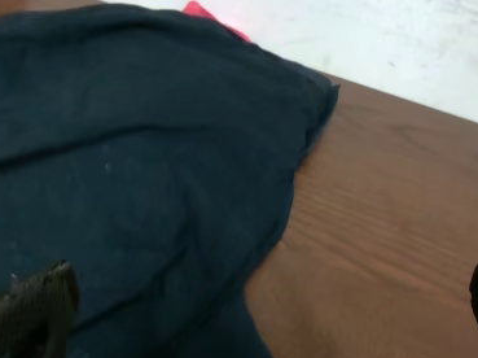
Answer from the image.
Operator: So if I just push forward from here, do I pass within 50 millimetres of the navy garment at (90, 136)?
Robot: no
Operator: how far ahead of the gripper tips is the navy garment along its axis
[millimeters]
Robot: Around 159 millimetres to go.
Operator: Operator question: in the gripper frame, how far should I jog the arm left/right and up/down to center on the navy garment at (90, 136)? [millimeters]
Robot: The gripper should go 114 millimetres to the left and 45 millimetres down.
